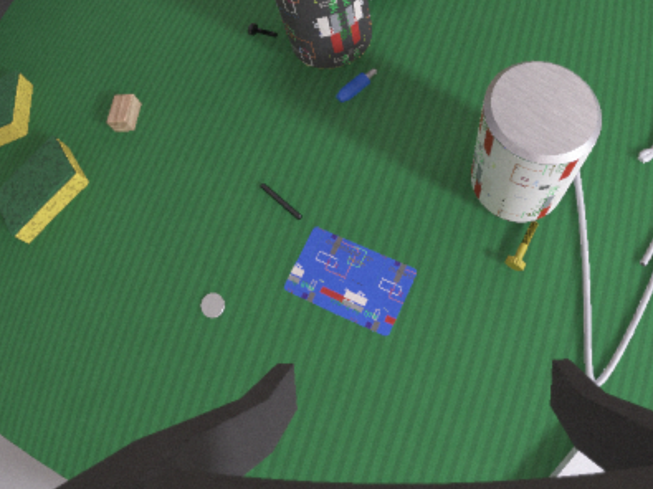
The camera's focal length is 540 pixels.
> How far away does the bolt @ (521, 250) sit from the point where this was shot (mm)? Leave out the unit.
368
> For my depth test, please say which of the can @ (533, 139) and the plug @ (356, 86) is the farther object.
plug
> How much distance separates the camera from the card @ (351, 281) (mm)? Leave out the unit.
393
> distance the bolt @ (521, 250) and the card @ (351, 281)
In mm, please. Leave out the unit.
126
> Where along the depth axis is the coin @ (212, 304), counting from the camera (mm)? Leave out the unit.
406
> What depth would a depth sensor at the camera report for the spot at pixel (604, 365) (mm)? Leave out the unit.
342
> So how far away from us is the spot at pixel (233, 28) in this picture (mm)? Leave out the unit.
486
